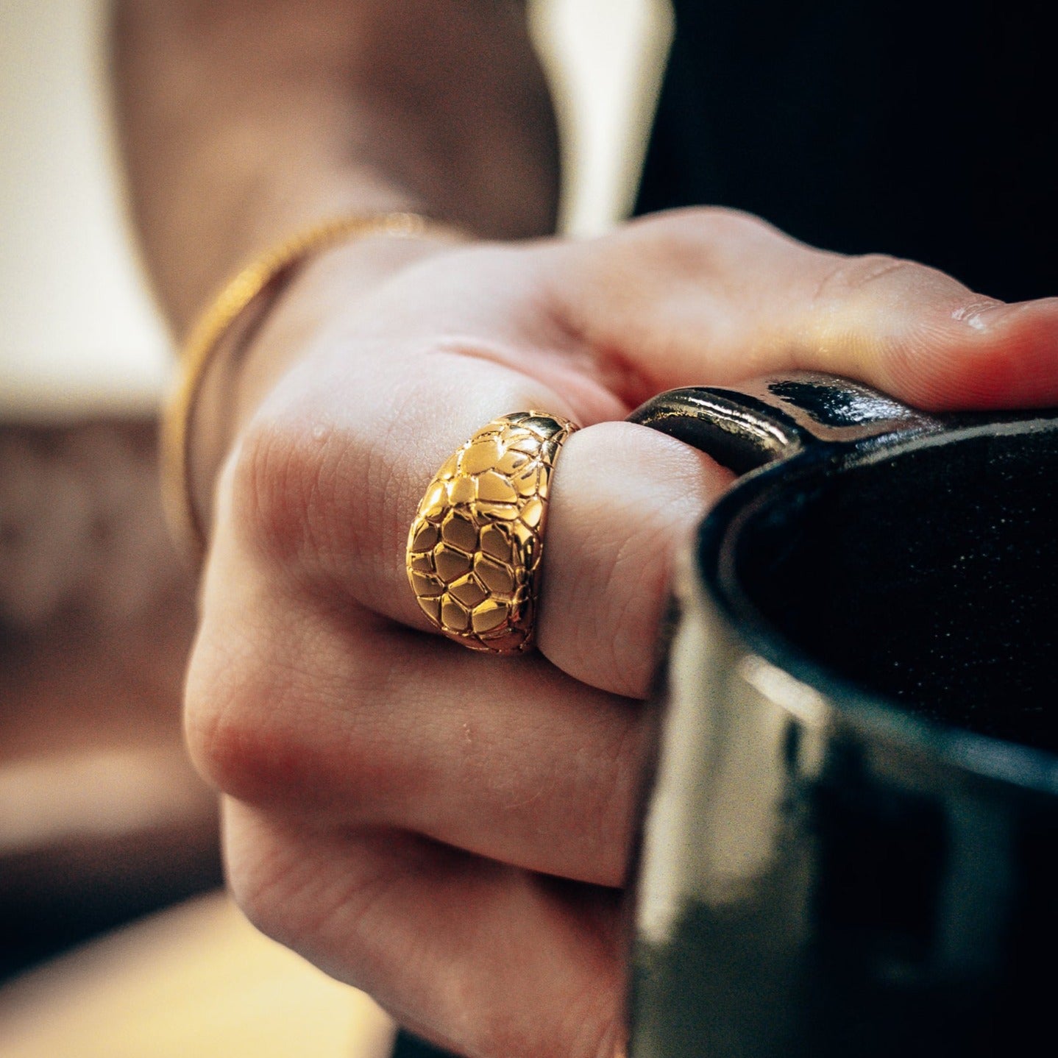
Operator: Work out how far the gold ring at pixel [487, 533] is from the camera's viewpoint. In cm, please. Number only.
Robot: 14.3
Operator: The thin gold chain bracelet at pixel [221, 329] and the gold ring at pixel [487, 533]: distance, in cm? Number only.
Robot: 10.6
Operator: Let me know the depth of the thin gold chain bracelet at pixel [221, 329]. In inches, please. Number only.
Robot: 9.3
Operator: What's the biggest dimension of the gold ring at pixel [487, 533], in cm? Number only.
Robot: 2.1
